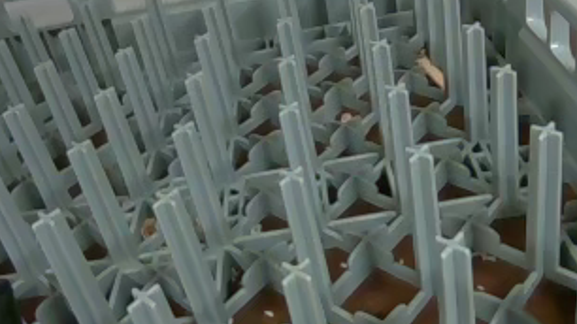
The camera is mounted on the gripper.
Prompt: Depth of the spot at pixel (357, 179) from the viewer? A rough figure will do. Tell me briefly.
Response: The camera is 352 mm from the spot at pixel (357, 179).

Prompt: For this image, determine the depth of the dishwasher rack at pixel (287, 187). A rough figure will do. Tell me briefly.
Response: Somewhere near 249 mm.

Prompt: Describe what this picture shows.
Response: A grey-green plastic rack with rows of upright pegs rising from an open lattice base, with a few small bits of debris on and beneath it.

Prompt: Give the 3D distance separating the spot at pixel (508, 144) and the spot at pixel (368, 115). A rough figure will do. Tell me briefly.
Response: About 123 mm.

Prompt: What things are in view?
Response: A pegged plastic rack, small bits of debris, a brown surface underneath

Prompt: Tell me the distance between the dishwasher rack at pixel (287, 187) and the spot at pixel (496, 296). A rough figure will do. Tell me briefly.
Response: ~116 mm

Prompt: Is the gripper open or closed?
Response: Can't tell from this view

